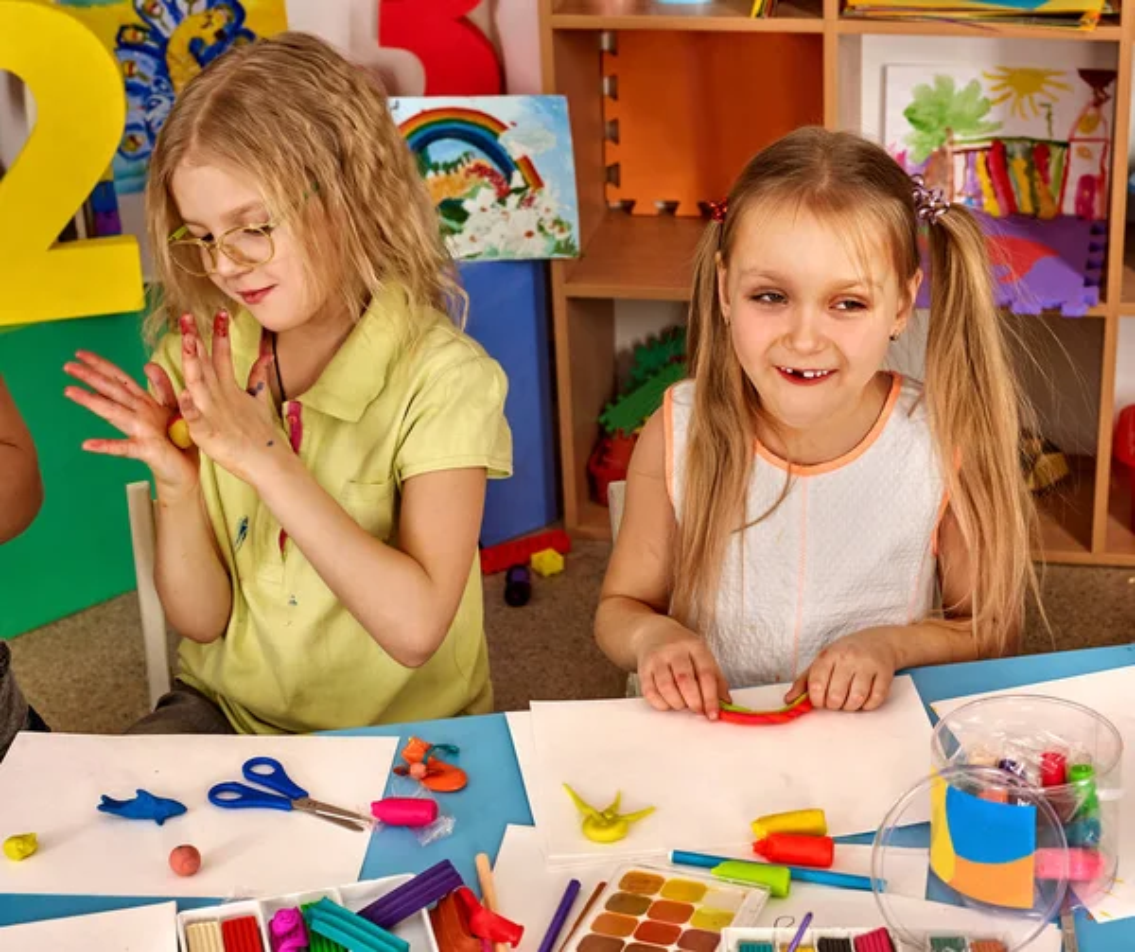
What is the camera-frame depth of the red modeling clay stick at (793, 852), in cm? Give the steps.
Opposite edges: (753, 846), (834, 852)
Physical size across the view: about 5.2 cm
Size in pixels = sqrt((834 - 753)^2 + (852 - 846)^2) = 81 px
Focal length: about 1600 px
Distance = focal length * physical size / size in pixels = 1600 * 5.2 / 81 = 102.7 cm
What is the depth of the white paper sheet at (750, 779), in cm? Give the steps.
Opposite edges: (526, 786), (930, 756)
Physical size across the view: about 28.4 cm
Size in pixels = sqrt((930 - 526)^2 + (786 - 756)^2) = 405 px
Distance = focal length * physical size / size in pixels = 1600 * 28.4 / 405 = 112.2 cm
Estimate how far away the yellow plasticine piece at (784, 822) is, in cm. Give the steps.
Opposite edges: (750, 825), (826, 821)
Physical size across the view: about 5.0 cm
Size in pixels = sqrt((826 - 750)^2 + (825 - 821)^2) = 76 px
Distance = focal length * physical size / size in pixels = 1600 * 5.0 / 76 = 105.3 cm
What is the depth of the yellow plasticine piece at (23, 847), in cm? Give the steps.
Opposite edges: (2, 846), (38, 846)
Physical size across the view: about 2.4 cm
Size in pixels = 38 - 2 = 36 px
Distance = focal length * physical size / size in pixels = 1600 * 2.4 / 36 = 106.7 cm
